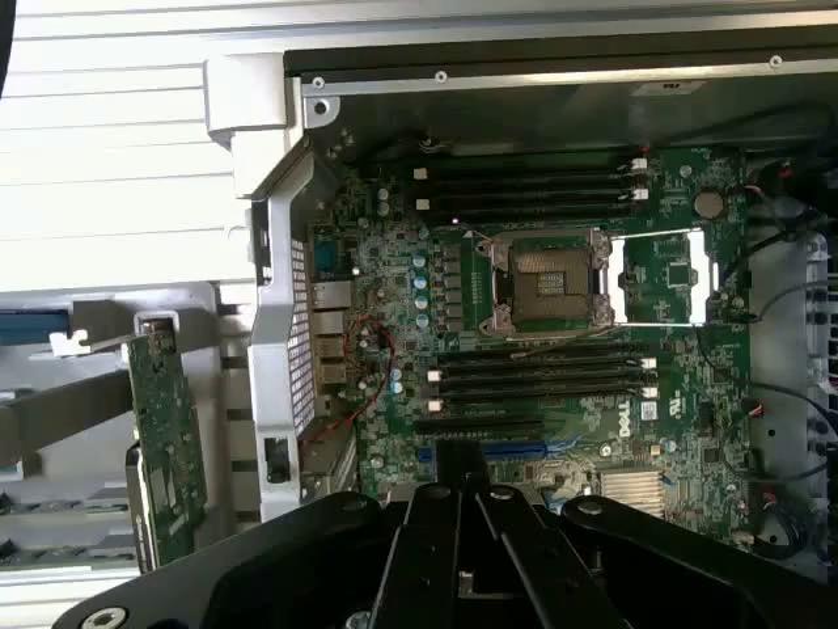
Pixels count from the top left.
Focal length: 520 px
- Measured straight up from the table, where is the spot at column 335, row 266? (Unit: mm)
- It's 21 mm up.
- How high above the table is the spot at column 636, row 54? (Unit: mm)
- It's 160 mm up.
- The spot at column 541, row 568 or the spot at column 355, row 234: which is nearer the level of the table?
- The spot at column 355, row 234 is lower.
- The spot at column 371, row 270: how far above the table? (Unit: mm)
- It's 17 mm up.
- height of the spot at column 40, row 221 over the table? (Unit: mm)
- Its height is 0 mm.
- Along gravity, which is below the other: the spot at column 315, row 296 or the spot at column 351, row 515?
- The spot at column 315, row 296 is lower.
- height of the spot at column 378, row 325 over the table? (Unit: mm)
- It's 18 mm up.
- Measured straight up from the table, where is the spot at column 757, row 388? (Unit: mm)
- It's 0 mm up.
